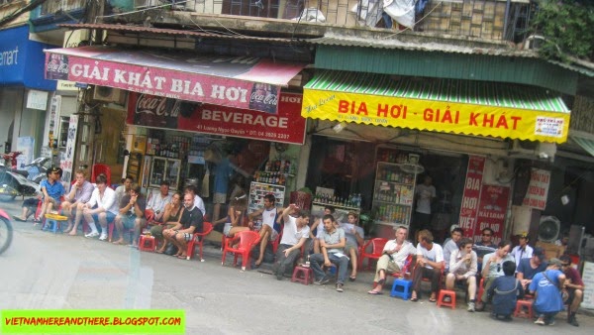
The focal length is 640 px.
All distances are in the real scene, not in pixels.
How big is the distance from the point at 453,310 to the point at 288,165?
4.68m

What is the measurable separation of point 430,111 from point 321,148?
3377 millimetres

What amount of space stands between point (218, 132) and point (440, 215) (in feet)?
15.3

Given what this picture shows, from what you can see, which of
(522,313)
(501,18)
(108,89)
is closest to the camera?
(522,313)

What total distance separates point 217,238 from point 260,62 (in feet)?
12.1

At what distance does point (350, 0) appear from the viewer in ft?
39.5

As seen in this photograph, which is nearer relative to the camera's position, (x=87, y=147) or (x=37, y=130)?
(x=87, y=147)

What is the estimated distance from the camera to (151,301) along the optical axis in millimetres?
7305

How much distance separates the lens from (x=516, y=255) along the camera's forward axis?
10656 mm

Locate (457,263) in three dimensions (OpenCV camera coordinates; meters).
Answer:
(2.49, 1.48, 9.94)

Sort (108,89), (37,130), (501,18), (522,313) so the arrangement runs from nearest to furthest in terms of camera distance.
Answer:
1. (522,313)
2. (501,18)
3. (108,89)
4. (37,130)

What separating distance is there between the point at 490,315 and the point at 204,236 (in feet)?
17.3

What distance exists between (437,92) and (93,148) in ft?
27.7

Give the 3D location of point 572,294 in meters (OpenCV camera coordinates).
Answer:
(4.12, 1.90, 9.59)

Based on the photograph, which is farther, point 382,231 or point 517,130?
point 382,231

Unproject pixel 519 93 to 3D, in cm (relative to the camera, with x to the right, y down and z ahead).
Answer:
(358, -119, 1033)

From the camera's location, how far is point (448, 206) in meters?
12.5

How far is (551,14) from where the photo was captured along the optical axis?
34.0ft

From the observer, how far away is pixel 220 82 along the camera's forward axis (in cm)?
1115

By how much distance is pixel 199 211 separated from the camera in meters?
11.3

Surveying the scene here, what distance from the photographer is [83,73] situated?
12031 millimetres

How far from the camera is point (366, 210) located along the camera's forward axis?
41.4ft

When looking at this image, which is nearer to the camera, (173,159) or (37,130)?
(173,159)
